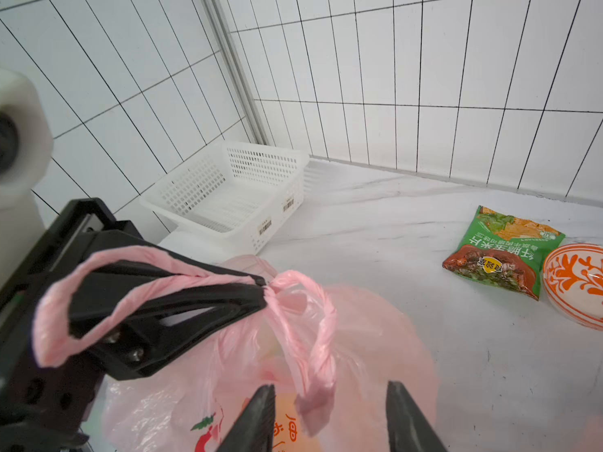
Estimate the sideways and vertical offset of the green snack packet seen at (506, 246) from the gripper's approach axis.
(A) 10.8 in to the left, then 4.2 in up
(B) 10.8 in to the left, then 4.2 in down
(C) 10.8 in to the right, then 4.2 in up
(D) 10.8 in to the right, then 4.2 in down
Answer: D
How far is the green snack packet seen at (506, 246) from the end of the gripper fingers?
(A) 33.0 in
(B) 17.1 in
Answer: B
